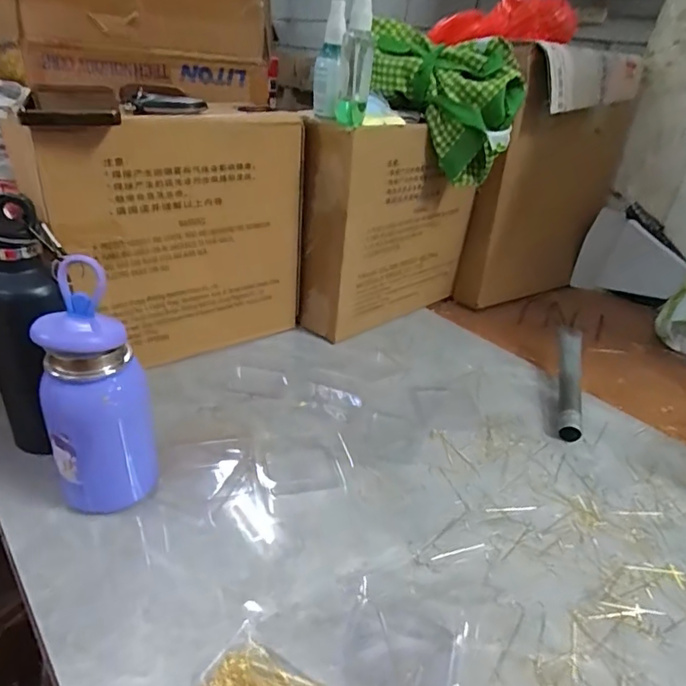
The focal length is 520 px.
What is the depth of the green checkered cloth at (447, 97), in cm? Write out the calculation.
Endpoints: (475, 39), (475, 186)
True size ≈ 18.4 cm
Size in pixels = 186 - 39 = 147 px
Depth = focal length * true size / size in pixels = 520 * 18.4 / 147 = 65.1 cm
